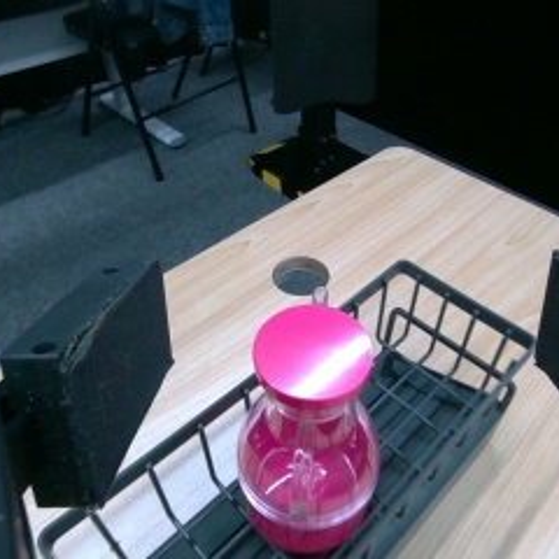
With y measured upward from the image's bottom edge, is the y of the round pink lid greater than the y of the pink bottle at [308, 446]? yes
Suppose the picture is drawn on a screen starting at its top row. Which shows up first, the round pink lid or the pink bottle at [308, 446]? the round pink lid
